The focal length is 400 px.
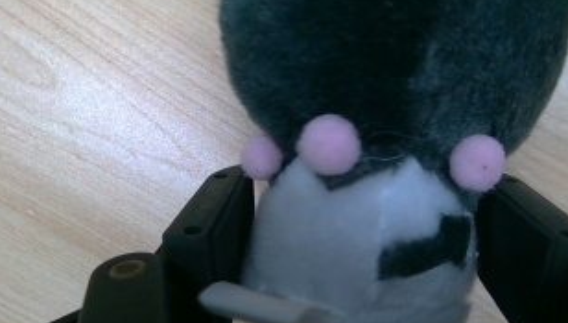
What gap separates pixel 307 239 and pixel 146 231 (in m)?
0.071

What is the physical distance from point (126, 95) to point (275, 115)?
0.066 meters

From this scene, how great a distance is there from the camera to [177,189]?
126mm

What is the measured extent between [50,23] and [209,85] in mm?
49

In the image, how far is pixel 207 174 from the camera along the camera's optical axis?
0.124 meters

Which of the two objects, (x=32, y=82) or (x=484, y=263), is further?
(x=32, y=82)

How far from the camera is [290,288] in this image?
0.256ft

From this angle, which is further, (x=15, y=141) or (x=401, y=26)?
(x=15, y=141)

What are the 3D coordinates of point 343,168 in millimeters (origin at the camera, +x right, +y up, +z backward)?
(11, -1, -72)

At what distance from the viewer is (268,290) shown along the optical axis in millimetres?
81

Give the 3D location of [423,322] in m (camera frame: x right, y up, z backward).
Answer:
(0.027, -0.032, -0.075)

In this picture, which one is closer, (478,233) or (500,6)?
(500,6)

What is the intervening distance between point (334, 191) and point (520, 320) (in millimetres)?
45

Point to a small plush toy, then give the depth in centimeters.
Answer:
(397, 50), 6.6 centimeters

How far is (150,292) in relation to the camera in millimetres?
63

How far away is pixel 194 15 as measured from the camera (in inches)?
4.62

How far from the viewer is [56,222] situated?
0.440 ft

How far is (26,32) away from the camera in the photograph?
0.412ft
